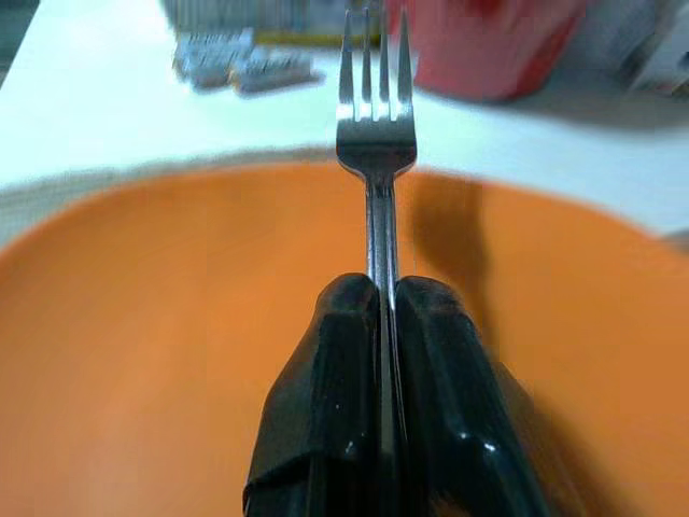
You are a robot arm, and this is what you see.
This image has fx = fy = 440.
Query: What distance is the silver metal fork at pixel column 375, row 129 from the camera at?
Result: ~132 mm.
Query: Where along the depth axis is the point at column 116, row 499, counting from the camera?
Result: ~100 mm.
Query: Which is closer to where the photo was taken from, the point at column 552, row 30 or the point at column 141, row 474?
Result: The point at column 141, row 474.
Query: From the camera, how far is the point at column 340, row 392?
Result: ~60 mm.
